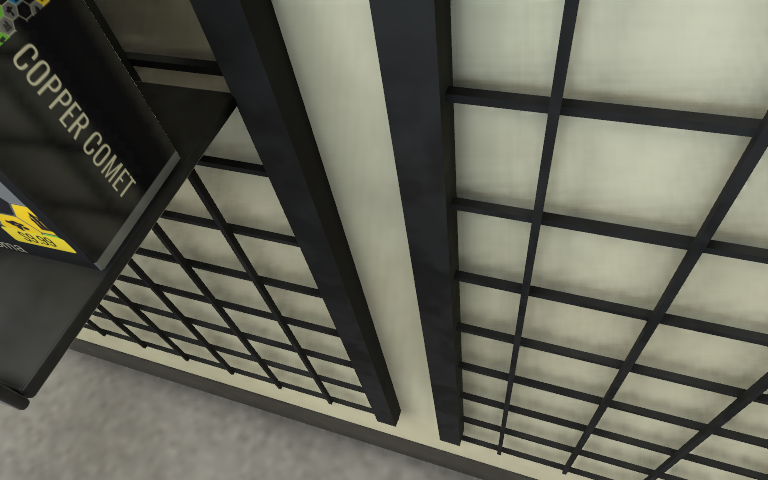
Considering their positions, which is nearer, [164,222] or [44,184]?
[44,184]

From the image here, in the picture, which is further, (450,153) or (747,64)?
(450,153)

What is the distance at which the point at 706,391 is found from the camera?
443 millimetres

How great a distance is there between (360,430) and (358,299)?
0.520m

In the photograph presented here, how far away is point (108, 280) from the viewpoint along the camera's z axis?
237 millimetres

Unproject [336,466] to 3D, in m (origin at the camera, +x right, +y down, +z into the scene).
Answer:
(-0.086, 0.412, 0.976)

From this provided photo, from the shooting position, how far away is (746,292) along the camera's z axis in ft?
1.080

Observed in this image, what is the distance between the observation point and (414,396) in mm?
698

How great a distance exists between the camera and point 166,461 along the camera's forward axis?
102.2 centimetres

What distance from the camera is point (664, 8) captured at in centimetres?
21.1

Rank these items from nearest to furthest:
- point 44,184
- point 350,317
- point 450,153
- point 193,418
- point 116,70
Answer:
point 44,184 < point 116,70 < point 450,153 < point 350,317 < point 193,418

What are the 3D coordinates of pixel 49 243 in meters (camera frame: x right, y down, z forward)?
(-0.141, 0.001, 0.227)

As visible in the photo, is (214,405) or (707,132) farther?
(214,405)

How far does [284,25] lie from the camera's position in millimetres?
278

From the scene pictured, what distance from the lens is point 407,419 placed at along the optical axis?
79.5 centimetres

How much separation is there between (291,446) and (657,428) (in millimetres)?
681

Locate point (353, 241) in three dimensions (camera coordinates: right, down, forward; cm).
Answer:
(-2.4, 0.1, 43.1)

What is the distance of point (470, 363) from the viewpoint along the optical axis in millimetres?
553

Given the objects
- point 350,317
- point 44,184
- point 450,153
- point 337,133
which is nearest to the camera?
point 44,184

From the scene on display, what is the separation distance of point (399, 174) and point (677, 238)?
0.156 m

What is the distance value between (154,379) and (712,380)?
1037 mm

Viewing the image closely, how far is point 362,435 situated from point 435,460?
0.134 meters

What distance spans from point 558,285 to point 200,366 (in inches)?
29.19
